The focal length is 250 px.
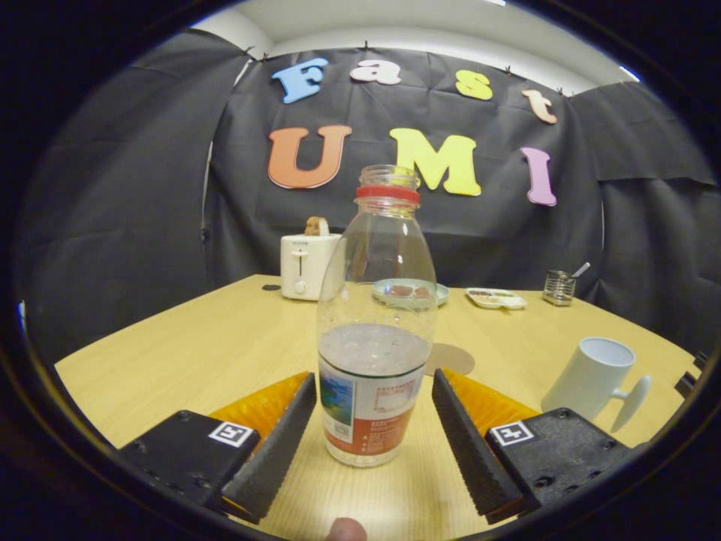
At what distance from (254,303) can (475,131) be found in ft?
3.375

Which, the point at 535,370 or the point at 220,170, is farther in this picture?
the point at 220,170

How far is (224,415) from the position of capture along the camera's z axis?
0.080 metres

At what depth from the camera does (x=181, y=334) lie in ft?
1.024

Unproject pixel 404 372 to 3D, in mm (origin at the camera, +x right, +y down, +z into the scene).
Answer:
(21, 57, 109)

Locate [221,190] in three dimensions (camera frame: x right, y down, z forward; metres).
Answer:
(-0.557, -0.368, 0.821)

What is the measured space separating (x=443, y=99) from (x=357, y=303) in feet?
3.674

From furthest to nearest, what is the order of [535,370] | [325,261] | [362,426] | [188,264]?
[188,264] → [325,261] → [535,370] → [362,426]

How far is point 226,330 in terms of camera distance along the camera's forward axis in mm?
351

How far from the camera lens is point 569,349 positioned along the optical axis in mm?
277

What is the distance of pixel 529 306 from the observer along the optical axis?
50.6 cm

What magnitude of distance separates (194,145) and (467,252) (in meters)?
1.161

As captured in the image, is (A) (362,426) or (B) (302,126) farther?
(B) (302,126)

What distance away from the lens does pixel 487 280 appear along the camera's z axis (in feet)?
2.693

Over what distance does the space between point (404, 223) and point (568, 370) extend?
21.8 centimetres

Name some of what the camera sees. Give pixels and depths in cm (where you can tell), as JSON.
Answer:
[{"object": "white cup", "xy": [591, 376]}, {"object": "bottle", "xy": [374, 330], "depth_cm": 10.7}, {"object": "toaster", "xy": [309, 264], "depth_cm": 52.3}, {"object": "plate", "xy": [410, 291], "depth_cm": 10.8}, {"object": "desk", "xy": [186, 353], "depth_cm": 26.1}, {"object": "round coaster", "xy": [451, 358], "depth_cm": 28.5}]

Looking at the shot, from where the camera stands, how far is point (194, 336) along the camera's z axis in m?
0.314

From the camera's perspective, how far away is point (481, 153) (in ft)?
2.528
